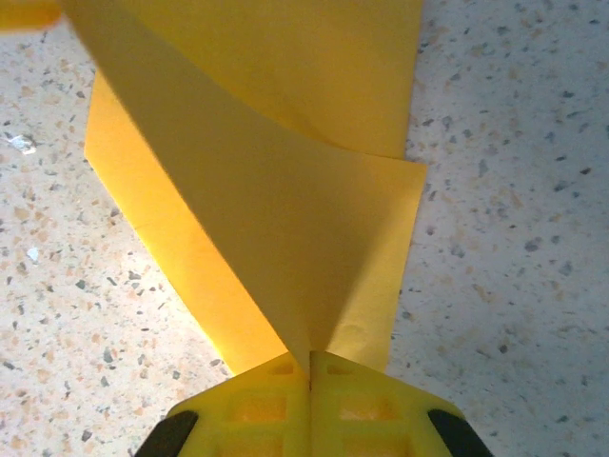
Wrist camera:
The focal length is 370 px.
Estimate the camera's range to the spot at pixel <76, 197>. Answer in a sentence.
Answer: The spot at pixel <76, 197> is at a depth of 0.113 m.
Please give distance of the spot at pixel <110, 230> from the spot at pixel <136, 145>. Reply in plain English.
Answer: Straight-line distance, the spot at pixel <110, 230> to the spot at pixel <136, 145>: 0.027 m.
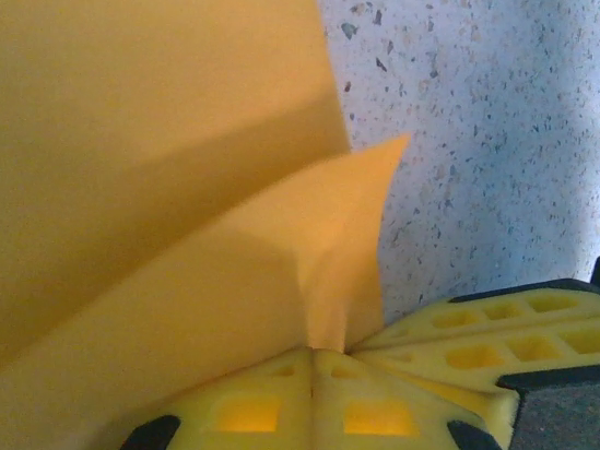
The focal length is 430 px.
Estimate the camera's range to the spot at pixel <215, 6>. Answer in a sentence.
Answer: The spot at pixel <215, 6> is at a depth of 0.070 m.
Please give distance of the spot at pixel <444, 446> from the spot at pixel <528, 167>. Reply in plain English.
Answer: Straight-line distance, the spot at pixel <444, 446> to the spot at pixel <528, 167>: 0.124 m.
